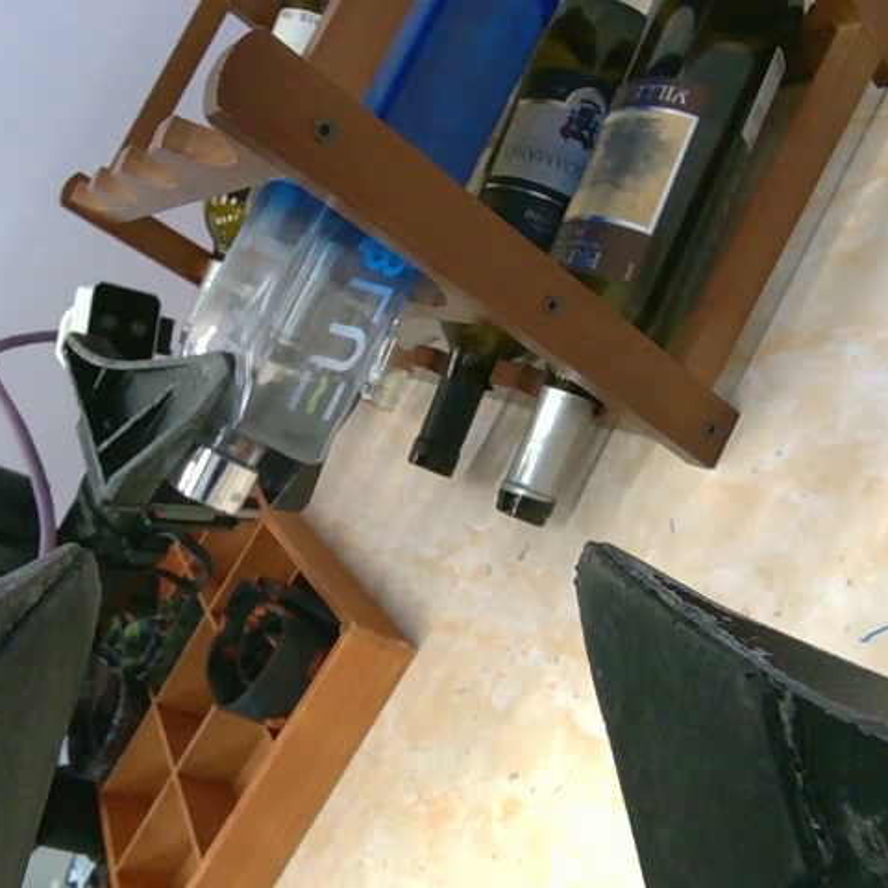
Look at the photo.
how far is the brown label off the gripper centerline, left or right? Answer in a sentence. The lateral move that lines the hand up with the brown label is 14.3 cm to the right.
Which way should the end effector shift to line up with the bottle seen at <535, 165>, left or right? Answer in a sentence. Relative to my fingers, the bottle seen at <535, 165> is on my right.
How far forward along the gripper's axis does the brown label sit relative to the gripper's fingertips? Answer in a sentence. For the fingertips to be even with the brown label, the arm must advance 28.1 cm.
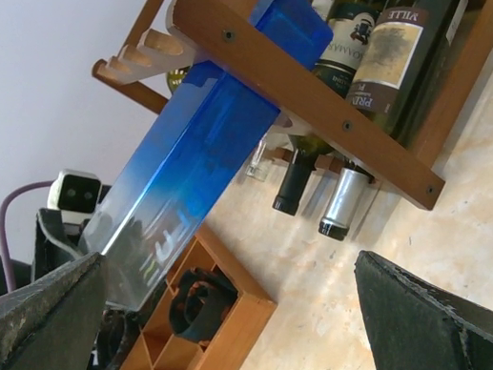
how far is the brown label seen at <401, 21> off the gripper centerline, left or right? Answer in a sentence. The lateral move that lines the hand up with the brown label seen at <401, 21> is 15.0 cm to the right.
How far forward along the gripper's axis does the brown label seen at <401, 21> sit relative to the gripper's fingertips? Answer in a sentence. For the fingertips to be even with the brown label seen at <401, 21>, the arm must advance 28.8 cm.
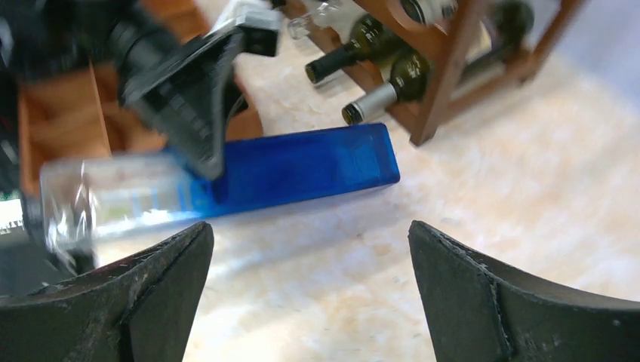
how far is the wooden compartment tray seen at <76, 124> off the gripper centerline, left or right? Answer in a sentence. The lateral move that lines the hand up with the wooden compartment tray seen at <76, 124> is 29.9 cm to the left.
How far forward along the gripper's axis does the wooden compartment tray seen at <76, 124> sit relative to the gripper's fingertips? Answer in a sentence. For the fingertips to be even with the wooden compartment tray seen at <76, 124>, the arm must advance 23.5 cm.
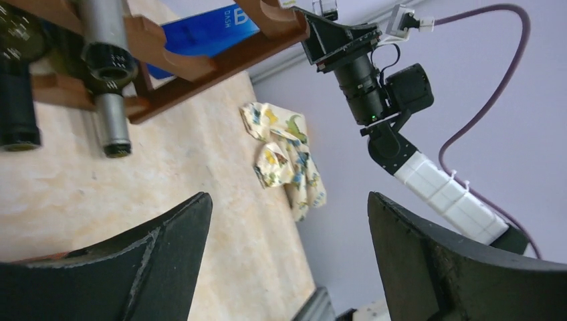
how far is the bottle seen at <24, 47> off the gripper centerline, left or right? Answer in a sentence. The lateral move that lines the hand up with the bottle seen at <24, 47> is 22.5 cm to the left.
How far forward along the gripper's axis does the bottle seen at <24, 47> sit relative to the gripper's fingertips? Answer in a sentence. For the fingertips to be even with the bottle seen at <24, 47>, the arm must advance 14.8 cm.
